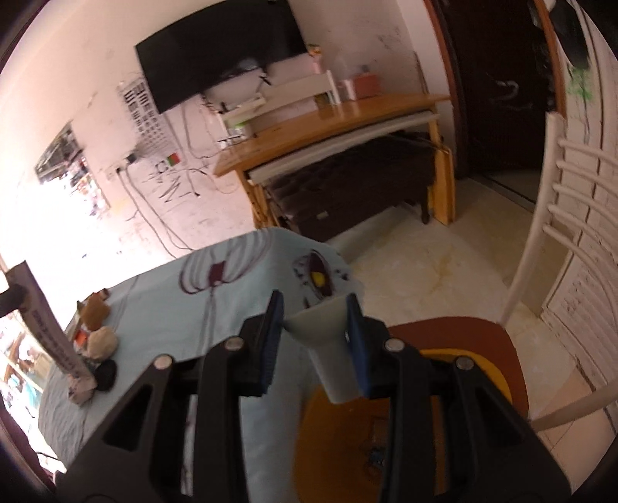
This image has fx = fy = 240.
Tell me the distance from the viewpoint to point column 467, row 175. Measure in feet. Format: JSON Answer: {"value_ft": 5.1}
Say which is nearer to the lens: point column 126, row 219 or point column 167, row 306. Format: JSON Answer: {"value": "point column 167, row 306"}
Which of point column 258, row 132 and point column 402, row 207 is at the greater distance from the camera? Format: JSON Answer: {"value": "point column 402, row 207"}
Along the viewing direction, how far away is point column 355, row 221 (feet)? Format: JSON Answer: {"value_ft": 3.5}
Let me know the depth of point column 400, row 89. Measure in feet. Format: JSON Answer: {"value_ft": 4.6}
